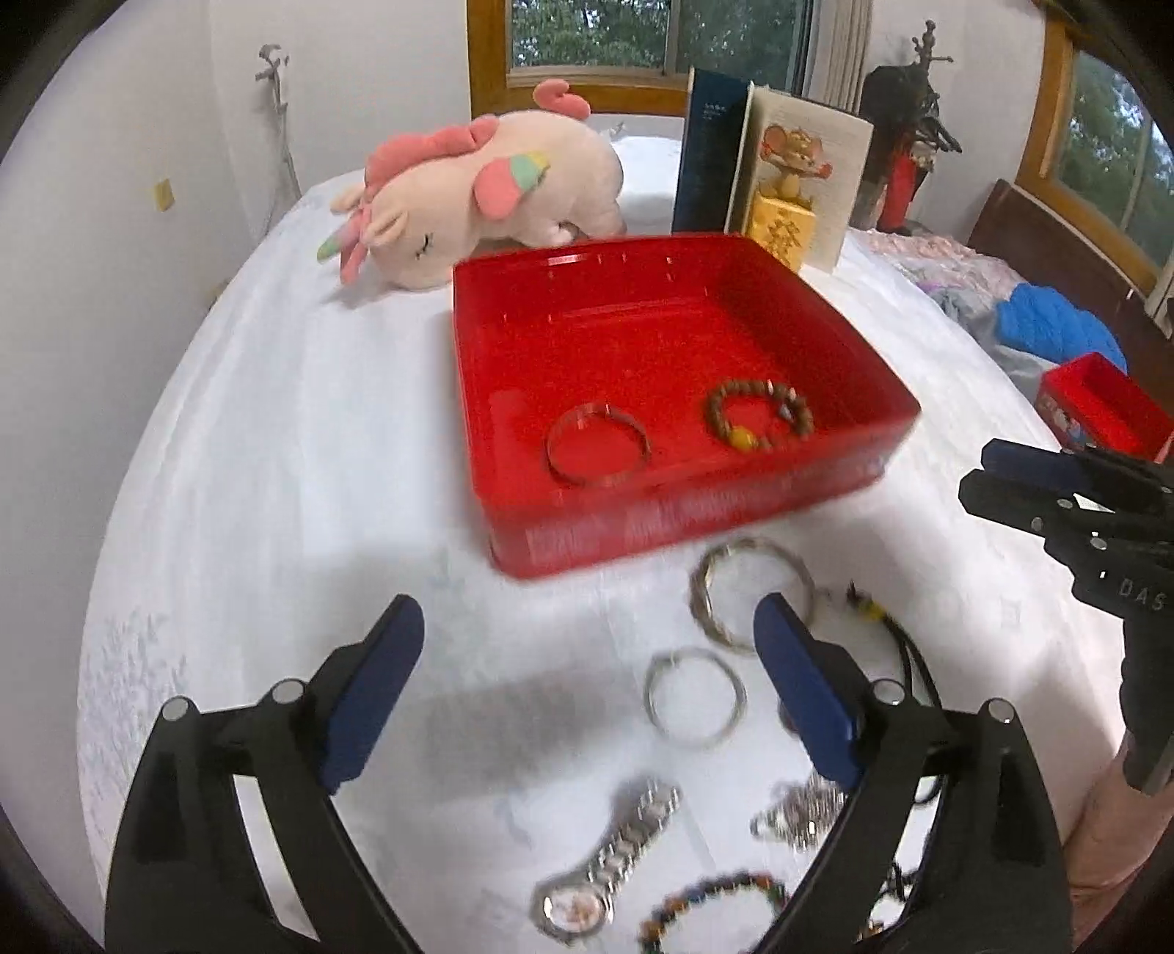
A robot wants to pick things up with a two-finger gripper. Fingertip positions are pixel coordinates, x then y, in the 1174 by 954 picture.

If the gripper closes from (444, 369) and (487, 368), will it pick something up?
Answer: Yes

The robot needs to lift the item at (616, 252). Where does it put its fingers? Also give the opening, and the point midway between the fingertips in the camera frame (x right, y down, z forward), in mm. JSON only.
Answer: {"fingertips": [[774, 440], [819, 518]], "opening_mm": 51, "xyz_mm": [107, -3, 214]}

